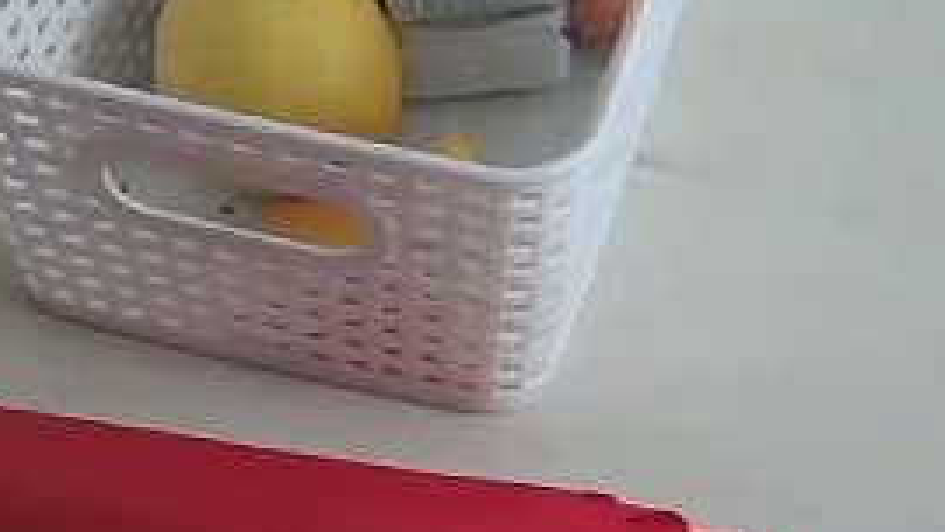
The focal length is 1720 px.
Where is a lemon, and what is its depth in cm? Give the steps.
Location: (271, 29)
Edges: (165, 5), (395, 49)
Span in pixels = sqrt((395 - 165)^2 + (49 - 5)^2) = 234 px
Physical span: about 5.4 cm
Distance from the camera = focal length * physical span / span in pixels = 1720 * 5.4 / 234 = 39.7 cm
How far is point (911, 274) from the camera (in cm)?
42.5
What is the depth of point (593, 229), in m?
0.380
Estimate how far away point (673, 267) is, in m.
0.421
